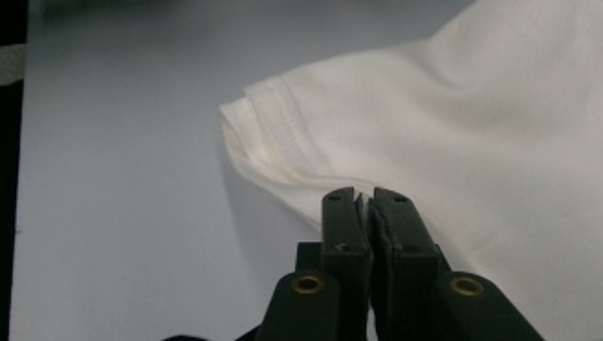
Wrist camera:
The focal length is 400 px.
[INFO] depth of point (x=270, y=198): 17.0 centimeters
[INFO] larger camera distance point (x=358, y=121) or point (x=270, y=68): Point (x=270, y=68)
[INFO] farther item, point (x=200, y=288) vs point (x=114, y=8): Point (x=114, y=8)
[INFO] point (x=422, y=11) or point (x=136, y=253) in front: Point (x=136, y=253)
